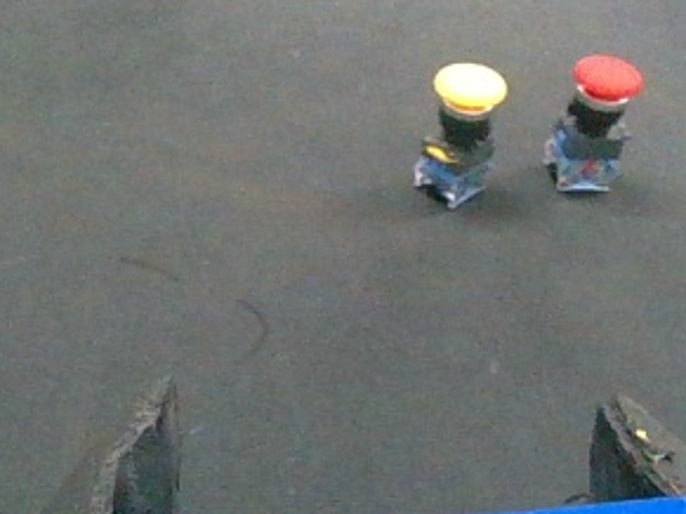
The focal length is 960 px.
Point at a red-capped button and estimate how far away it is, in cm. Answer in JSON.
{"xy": [602, 76], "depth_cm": 54.0}
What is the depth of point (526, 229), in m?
0.554
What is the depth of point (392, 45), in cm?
71.9
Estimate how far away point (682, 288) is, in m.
0.523
